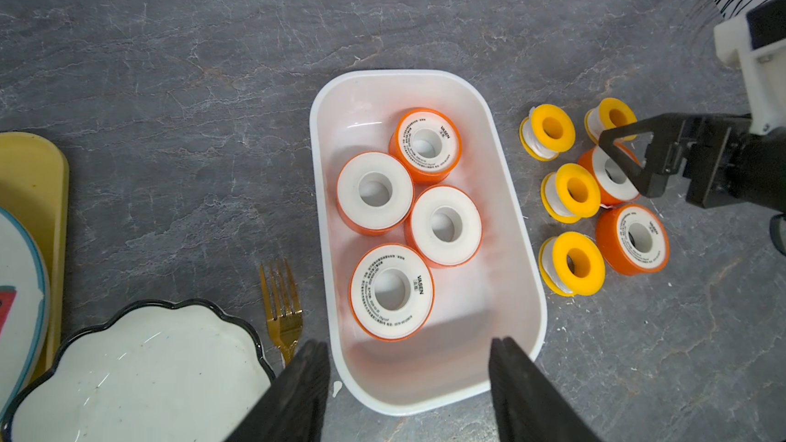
[request] Looking at the gripper, is the gold fork at (282, 307) off to its left or its right?
[reply] left
[request] How much lateral travel brings the tool tip in line with the white storage box at (320, 194)? In millimeters, please. Leave out the unit. Count right as positive.
[reply] -65
[request] to point at the white scalloped dish at (137, 375) how must the gripper move in left right and up down
In millimeters, please. Leave out the unit. Count right and down as positive.
[reply] -187, 123
[request] The gold fork at (282, 307): still ahead of the fingertips after they advance 220 millimetres in the direction they face? (Y/N)
[reply] N.
[request] How far ahead along the tool axis is the white storage box at (320, 194) from the TCP? In millimeters, please. Leave out the unit.
[reply] 135
[request] How far ahead of the fingertips, in the direction they point, is the white scalloped dish at (137, 375)? In millimeters, please. Leave out the unit.
[reply] 69
